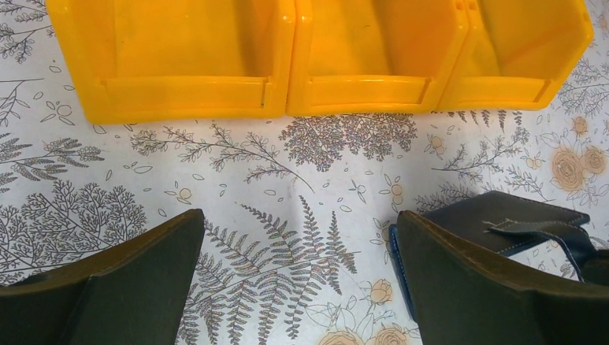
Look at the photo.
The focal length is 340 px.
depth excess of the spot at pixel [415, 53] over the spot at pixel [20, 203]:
6.0 cm
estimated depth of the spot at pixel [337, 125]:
27.3 cm
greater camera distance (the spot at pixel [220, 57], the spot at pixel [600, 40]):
The spot at pixel [600, 40]
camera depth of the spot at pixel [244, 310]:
22.8 cm
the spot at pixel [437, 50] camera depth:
24.2 cm
